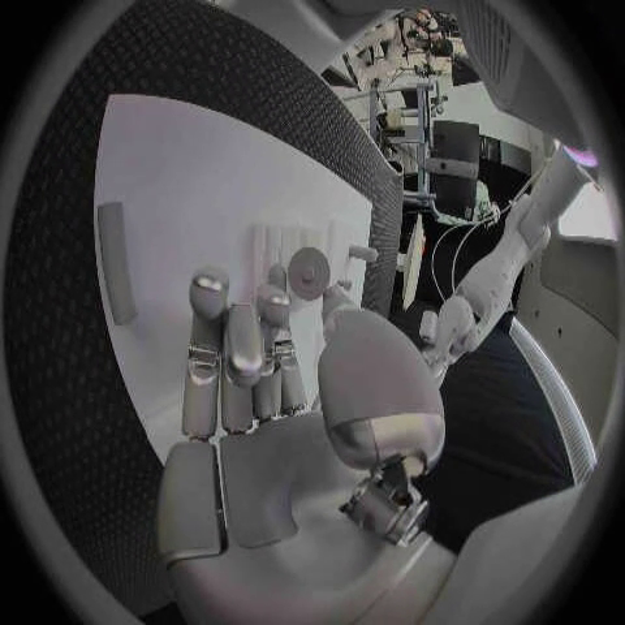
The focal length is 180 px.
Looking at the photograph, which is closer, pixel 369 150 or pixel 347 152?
pixel 347 152

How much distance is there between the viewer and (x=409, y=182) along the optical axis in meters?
1.56

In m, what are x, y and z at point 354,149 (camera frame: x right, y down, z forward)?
(0.077, -0.215, 0.235)

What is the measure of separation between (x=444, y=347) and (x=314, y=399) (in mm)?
281

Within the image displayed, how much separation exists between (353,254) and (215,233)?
0.21m

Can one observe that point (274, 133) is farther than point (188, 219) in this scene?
Yes

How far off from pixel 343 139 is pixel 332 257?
0.14 meters

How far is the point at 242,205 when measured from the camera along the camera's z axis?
0.398 ft

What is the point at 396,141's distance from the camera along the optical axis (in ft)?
3.01

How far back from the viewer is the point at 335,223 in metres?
0.23

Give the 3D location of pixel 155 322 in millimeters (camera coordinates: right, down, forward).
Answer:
(-99, 5, 88)

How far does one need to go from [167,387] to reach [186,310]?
0.05 m

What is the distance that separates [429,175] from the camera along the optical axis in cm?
91.0

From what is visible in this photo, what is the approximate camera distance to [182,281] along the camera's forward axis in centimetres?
9.9

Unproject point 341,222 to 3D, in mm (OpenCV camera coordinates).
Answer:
(49, -105, 239)

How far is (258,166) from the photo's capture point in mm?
122

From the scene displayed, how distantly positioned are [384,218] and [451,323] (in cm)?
26.7

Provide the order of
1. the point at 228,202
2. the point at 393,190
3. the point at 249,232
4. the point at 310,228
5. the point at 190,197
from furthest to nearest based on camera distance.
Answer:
the point at 393,190, the point at 310,228, the point at 249,232, the point at 228,202, the point at 190,197

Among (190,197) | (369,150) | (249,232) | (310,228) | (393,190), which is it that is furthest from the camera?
(393,190)

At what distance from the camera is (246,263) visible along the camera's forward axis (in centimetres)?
13.7

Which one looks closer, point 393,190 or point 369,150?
point 369,150

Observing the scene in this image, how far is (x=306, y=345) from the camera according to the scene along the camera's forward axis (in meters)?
0.23

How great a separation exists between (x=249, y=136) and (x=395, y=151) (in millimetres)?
1414
